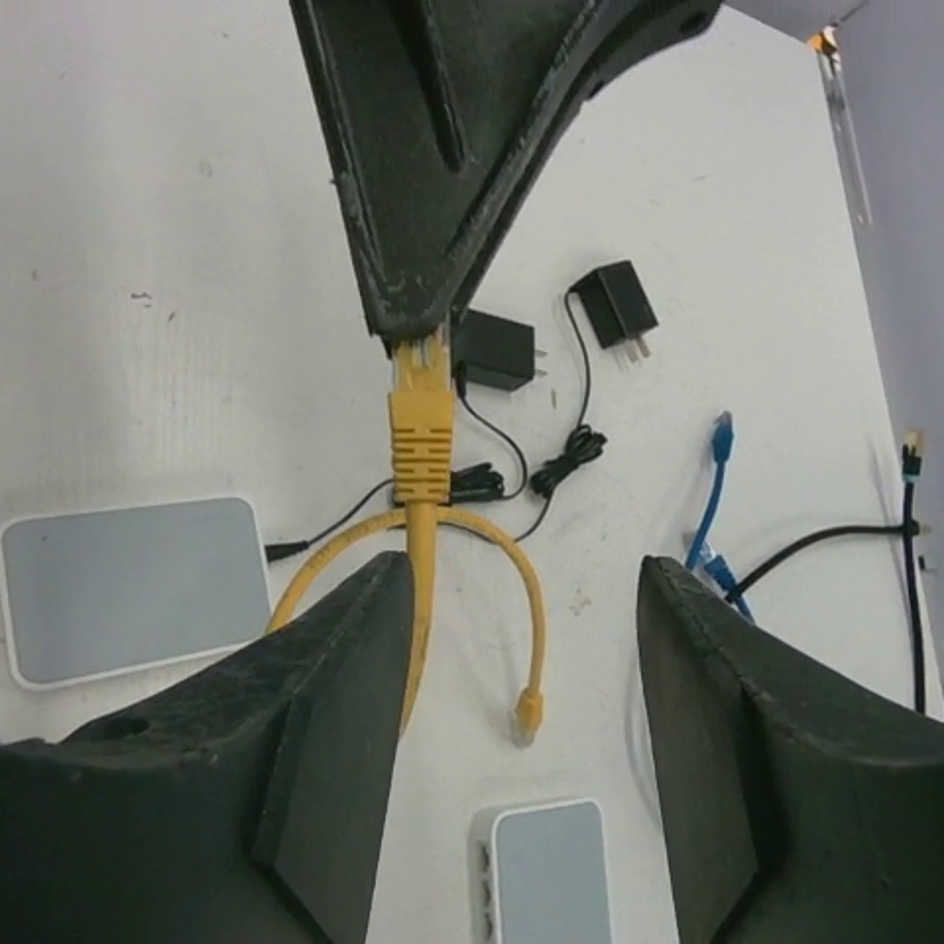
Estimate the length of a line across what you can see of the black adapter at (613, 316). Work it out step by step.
True size ~ 4.1 cm
Edges: (592, 327), (648, 299)
Size in pixels = sqrt((648 - 592)**2 + (327 - 299)**2) = 63 px
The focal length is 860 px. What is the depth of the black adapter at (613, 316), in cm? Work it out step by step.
Depth = focal length * true size / size in pixels = 860 * 4.1 / 63 = 56.0 cm
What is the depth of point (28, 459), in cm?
36.2
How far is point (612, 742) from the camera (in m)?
0.491
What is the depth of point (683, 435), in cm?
58.6
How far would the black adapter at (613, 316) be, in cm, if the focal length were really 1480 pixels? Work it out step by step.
Depth = focal length * true size / size in pixels = 1480 * 4.1 / 63 = 96.3 cm
